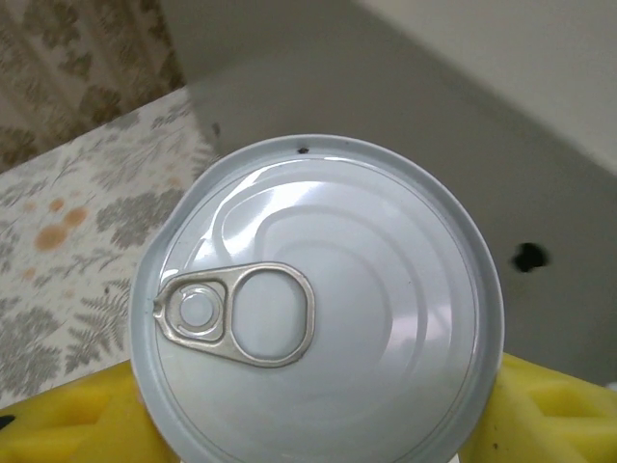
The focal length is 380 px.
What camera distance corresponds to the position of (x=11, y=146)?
0.561 meters

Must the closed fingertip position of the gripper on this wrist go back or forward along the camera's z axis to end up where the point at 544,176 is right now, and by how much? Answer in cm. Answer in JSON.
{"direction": "forward", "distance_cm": 6.6}

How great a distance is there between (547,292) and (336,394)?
168mm

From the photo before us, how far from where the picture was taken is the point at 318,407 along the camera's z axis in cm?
7.4

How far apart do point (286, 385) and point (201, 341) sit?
0.062 feet

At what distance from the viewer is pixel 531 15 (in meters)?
0.186

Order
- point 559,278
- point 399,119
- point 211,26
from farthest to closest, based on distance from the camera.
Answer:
point 211,26 > point 399,119 > point 559,278

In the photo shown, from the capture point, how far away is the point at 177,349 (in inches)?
2.97

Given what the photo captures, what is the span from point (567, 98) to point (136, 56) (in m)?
0.626

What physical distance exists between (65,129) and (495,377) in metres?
0.708

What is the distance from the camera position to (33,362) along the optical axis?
0.428 metres

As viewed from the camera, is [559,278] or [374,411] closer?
[374,411]

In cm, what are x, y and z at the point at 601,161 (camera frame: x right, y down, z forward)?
(10.8, -2.6, 13.9)

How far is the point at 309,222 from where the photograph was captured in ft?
0.268

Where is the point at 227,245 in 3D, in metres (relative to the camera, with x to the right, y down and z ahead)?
(-0.018, 0.003, 0.081)

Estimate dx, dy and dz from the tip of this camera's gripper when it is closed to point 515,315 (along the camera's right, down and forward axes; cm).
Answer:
(12.1, 1.6, 13.1)

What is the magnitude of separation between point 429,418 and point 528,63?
0.535 feet

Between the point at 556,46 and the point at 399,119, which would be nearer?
the point at 556,46

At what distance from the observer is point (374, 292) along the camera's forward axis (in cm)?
7.9

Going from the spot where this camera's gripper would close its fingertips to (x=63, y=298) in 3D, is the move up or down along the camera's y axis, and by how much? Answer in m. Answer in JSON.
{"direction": "down", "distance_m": 0.049}

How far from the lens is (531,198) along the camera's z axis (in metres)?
0.171

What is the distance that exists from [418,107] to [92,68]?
1.849 feet

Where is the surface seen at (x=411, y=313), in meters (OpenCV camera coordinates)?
(0.021, 0.017, 0.078)

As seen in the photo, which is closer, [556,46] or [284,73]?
[556,46]

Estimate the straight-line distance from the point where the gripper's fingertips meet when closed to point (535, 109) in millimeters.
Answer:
136

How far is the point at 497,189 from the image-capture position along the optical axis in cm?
18.4

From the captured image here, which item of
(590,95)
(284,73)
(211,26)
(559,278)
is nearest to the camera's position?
(590,95)
